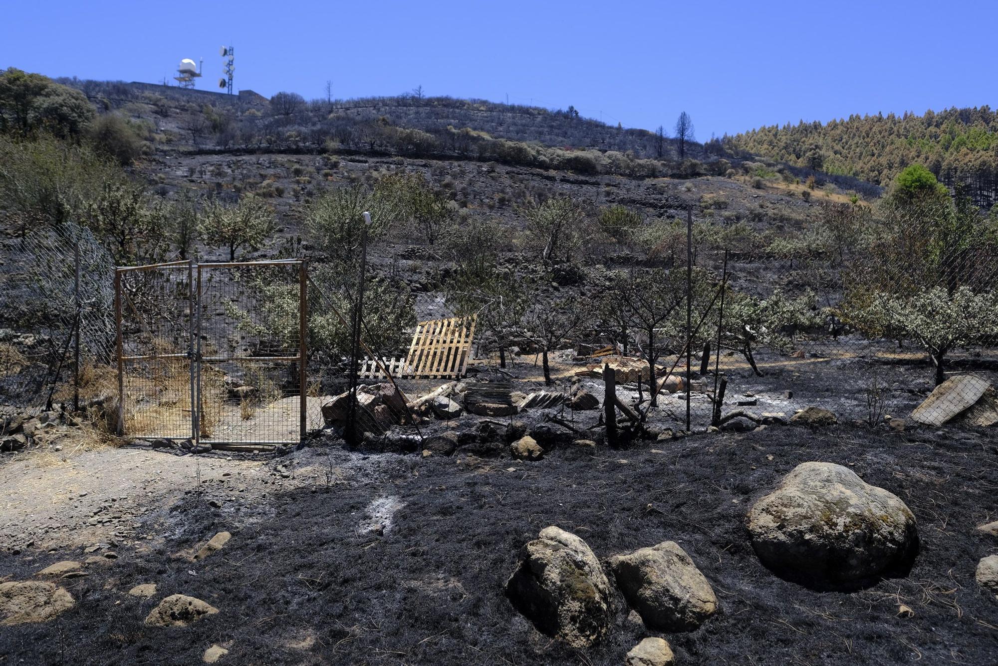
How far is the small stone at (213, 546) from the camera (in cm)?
502.7
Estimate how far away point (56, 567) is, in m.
4.65
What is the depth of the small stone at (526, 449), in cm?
679.3
